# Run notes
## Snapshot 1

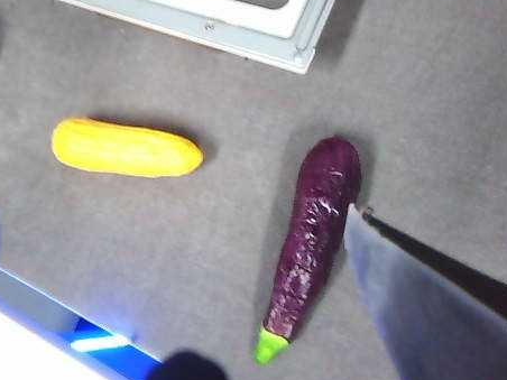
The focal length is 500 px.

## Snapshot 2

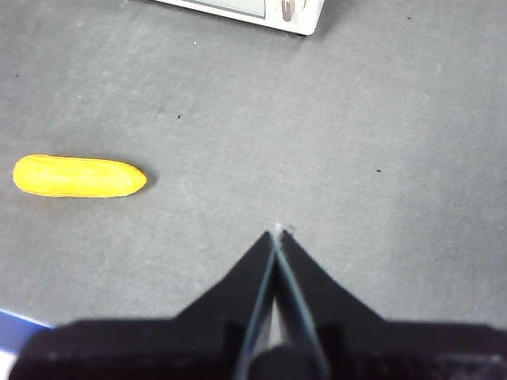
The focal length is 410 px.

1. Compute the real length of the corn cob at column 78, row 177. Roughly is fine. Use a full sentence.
At full length, the corn cob at column 78, row 177 measures close to 0.14 m.
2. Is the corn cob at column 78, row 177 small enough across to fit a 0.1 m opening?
yes
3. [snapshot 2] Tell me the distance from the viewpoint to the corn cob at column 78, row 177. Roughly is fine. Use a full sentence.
The estimated depth of the corn cob at column 78, row 177 from the camera is 0.42 m.
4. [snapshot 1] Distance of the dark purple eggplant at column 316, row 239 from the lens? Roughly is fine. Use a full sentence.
The depth of the dark purple eggplant at column 316, row 239 is 0.35 m.
